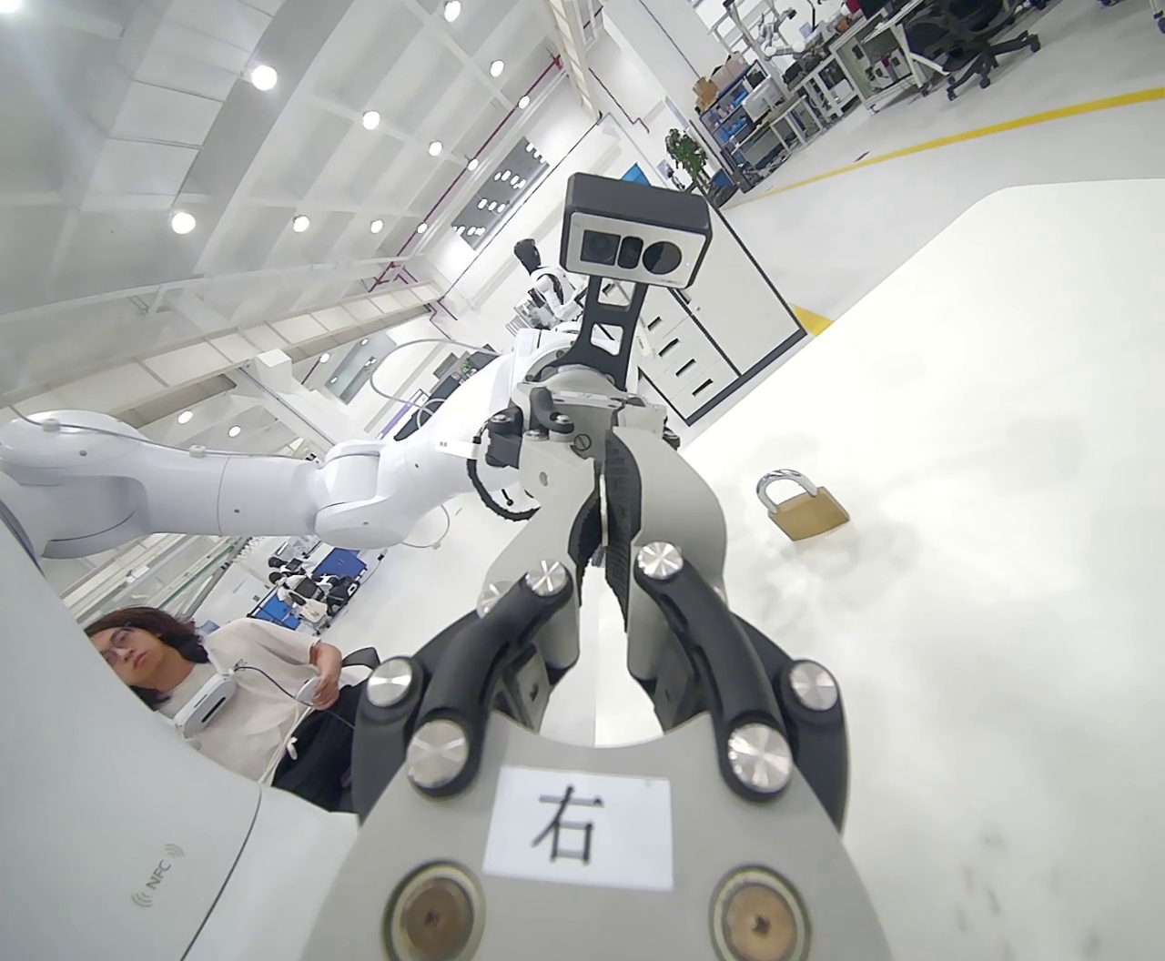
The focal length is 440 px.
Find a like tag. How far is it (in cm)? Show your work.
Position in the image: (576, 834)
Edges: (491, 820), (672, 836)
Apparent span = √((672 - 491)² + (836 - 820)²) = 182 px
True span ≈ 2.2 cm
Distance from the camera = focal length × true span / apparent span = 440 × 2.2 / 182 = 5.3 cm
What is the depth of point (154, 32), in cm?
215.9
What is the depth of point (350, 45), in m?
3.253
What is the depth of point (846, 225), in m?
2.735
